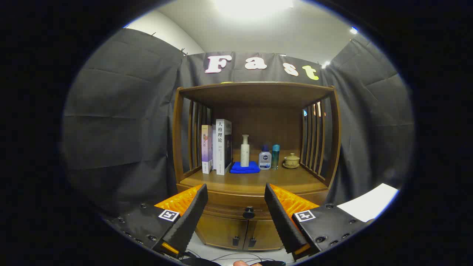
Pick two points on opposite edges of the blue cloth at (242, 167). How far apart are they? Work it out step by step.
Real span ≈ 12.8 cm
Edge pixels: (231, 167), (257, 167)
Span in pixels = 257 − 231 = 26 px
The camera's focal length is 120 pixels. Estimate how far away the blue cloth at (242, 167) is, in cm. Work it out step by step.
Depth = focal length × real span ÷ span in pixels = 120 × 12.8 ÷ 26 = 59.1 cm
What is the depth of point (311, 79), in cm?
101.4
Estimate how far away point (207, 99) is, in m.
0.503
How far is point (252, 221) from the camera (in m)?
0.322
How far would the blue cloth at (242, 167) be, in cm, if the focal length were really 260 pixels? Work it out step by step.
Depth = focal length × real span ÷ span in pixels = 260 × 12.8 ÷ 26 = 128.0 cm
